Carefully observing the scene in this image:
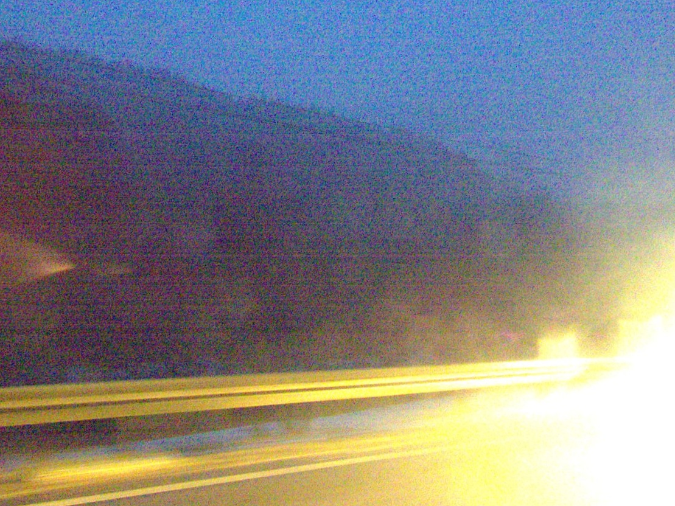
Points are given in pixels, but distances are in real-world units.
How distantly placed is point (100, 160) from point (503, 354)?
30300 millimetres

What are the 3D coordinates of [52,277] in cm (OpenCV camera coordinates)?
(-1001, 82, 2071)

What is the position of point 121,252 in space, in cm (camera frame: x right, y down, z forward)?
(-1151, -5, 3166)

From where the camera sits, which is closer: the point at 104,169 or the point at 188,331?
the point at 104,169

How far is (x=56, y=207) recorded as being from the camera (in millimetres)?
25501

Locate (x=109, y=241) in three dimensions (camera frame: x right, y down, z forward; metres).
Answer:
(-12.15, -0.61, 31.66)

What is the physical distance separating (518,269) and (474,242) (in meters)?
6.71

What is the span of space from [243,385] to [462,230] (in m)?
56.2

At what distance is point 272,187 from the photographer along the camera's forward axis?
130 ft

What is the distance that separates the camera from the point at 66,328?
95.4ft

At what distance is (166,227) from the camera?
127ft

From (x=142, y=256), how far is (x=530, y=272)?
3948cm

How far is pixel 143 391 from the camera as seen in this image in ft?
17.1

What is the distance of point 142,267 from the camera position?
107 ft

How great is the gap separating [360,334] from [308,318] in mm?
4653

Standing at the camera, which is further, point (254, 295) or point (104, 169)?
point (254, 295)

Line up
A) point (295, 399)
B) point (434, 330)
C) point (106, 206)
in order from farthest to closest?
1. point (434, 330)
2. point (106, 206)
3. point (295, 399)

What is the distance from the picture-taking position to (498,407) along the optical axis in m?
7.93

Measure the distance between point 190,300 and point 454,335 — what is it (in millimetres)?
26735

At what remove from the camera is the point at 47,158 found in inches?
845

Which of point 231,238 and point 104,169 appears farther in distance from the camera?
point 231,238

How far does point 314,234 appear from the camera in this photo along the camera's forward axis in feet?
156

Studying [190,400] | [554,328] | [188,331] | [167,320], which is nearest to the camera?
[190,400]
